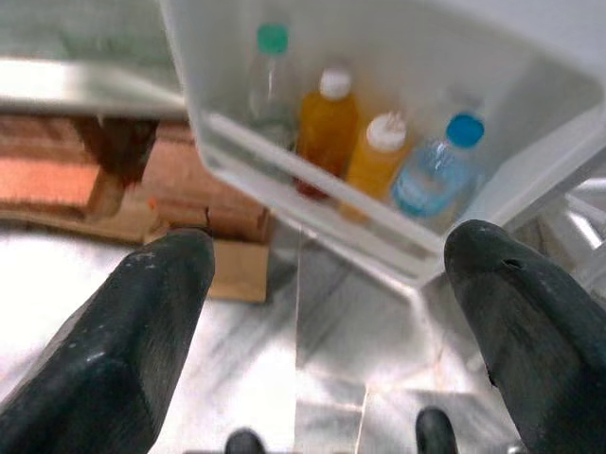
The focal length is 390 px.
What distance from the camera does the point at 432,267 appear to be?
438 mm

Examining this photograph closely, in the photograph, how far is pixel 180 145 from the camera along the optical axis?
66.9 cm

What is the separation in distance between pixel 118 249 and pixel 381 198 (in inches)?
22.86

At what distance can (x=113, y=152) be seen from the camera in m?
0.816

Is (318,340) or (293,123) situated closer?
(293,123)

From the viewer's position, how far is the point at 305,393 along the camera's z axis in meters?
0.687

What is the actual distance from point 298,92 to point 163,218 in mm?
425

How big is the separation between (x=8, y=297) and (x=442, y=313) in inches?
33.14

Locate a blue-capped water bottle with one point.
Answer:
(436, 174)

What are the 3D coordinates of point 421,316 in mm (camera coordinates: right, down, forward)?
(228, 183, 765)

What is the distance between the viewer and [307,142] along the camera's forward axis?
1.436 feet

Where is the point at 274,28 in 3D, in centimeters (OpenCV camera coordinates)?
(-3.3, -19.2, 37.6)

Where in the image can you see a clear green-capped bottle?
(270, 77)

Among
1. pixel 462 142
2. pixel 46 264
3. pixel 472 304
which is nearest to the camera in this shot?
pixel 472 304

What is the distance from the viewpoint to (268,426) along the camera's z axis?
25.94 inches

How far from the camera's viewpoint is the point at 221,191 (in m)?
0.645

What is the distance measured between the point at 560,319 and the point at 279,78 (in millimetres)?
404

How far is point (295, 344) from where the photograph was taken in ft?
2.369

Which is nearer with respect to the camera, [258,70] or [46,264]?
[258,70]
